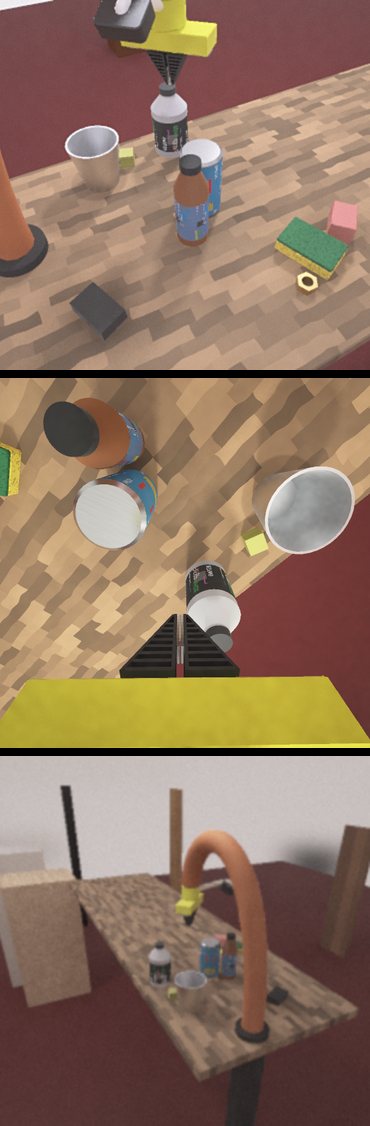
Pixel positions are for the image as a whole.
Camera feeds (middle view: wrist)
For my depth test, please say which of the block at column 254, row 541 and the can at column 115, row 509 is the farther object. block
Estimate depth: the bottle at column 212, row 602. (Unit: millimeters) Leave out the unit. 263
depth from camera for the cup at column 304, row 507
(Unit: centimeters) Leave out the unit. 29.3
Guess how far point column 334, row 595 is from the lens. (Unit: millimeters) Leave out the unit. 1531
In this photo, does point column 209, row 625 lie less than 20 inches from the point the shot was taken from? yes
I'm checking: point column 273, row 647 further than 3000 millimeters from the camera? no
